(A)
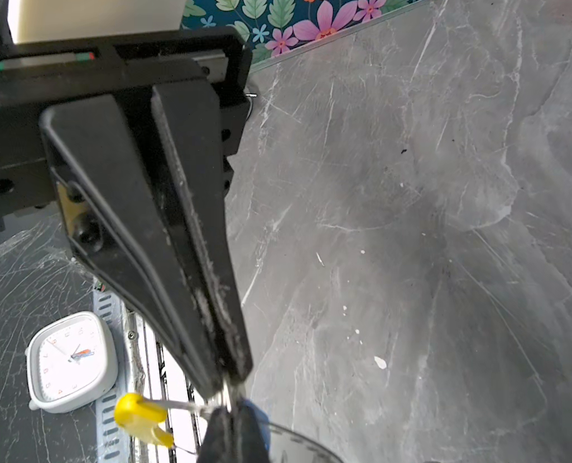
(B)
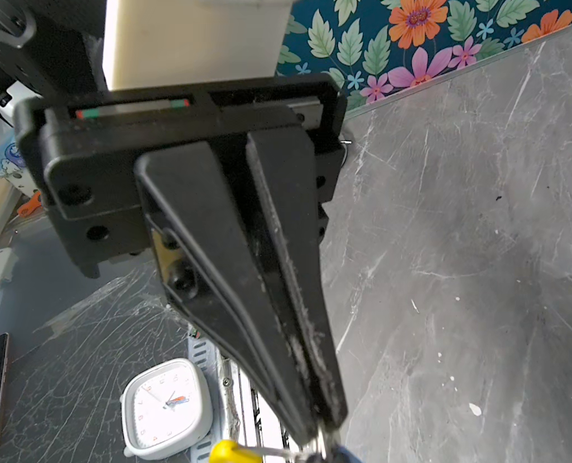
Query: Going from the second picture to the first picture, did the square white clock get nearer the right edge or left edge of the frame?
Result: Left edge
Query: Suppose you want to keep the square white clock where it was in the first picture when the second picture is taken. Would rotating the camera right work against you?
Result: No
